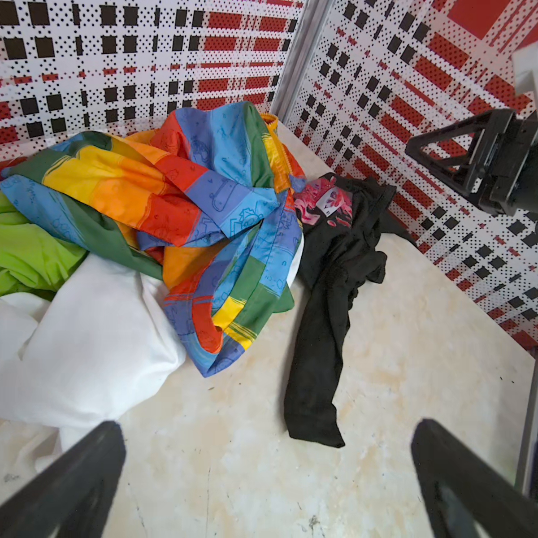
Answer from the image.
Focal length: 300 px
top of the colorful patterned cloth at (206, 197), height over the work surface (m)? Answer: Approximately 0.146 m.
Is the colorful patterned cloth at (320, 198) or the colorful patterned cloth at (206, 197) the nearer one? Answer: The colorful patterned cloth at (206, 197).
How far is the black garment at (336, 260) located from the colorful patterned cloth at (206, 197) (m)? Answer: Approximately 0.218 m.
